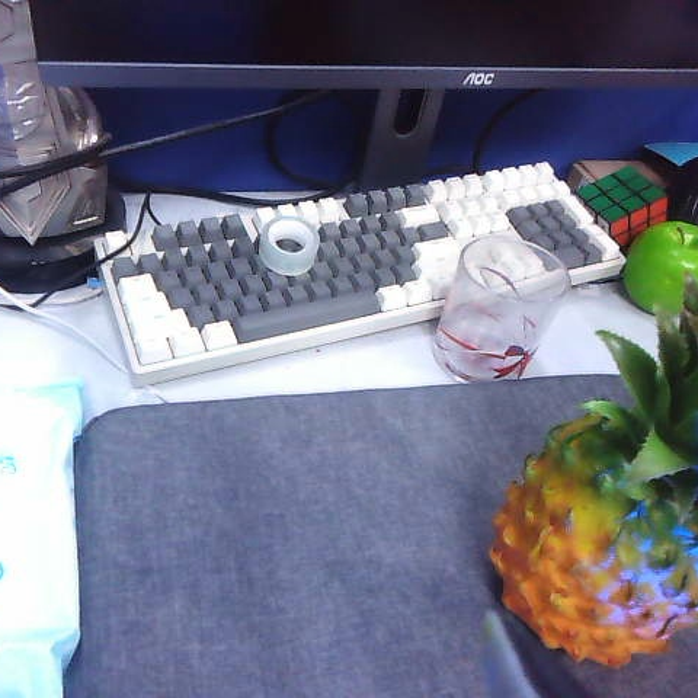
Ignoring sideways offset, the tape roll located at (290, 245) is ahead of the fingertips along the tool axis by 435mm.
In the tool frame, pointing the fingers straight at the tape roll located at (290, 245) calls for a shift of 1mm to the right and 101mm down.
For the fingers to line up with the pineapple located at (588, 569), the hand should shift 136mm to the right.
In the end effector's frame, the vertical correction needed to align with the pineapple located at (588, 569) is 144mm down.
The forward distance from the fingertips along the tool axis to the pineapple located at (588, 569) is 143mm.
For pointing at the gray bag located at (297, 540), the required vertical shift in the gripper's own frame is down.
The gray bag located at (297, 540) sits 280mm from the gripper's fingertips.
